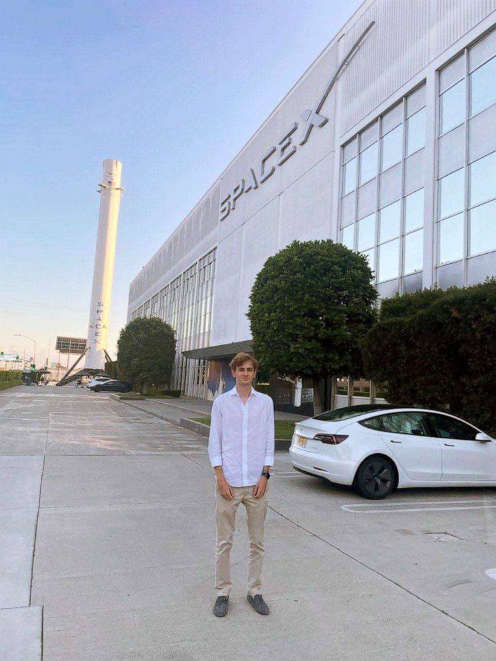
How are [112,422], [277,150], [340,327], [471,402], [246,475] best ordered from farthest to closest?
[277,150] > [112,422] > [340,327] > [471,402] > [246,475]

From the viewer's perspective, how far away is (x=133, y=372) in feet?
149

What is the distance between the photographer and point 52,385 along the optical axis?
70.4m

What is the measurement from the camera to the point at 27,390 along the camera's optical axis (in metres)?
43.1

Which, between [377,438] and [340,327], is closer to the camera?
[377,438]

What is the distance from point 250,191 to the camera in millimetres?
34594

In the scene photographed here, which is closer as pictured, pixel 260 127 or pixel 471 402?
pixel 471 402

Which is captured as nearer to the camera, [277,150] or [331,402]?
[331,402]

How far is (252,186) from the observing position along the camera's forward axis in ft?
111

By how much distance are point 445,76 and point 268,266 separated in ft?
28.1

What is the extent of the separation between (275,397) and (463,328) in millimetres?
18611

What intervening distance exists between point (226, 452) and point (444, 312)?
9.08 m

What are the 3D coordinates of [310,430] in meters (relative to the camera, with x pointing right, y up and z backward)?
(1.00, -1.61, -8.23)

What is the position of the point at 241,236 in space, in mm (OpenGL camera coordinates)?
(-490, 6602, -35812)

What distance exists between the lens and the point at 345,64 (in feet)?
75.3

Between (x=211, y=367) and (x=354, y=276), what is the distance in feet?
87.4

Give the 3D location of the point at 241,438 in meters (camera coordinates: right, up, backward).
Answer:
(-0.05, -0.82, -3.89)

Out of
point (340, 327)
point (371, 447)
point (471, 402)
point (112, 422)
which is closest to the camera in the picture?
point (371, 447)

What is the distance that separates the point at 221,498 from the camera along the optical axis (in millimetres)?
3848

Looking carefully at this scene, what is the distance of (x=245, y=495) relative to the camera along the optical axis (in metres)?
3.85

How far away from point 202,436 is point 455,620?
12.6 m

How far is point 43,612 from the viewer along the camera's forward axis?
3.68m

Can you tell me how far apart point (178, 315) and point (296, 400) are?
29.4 m
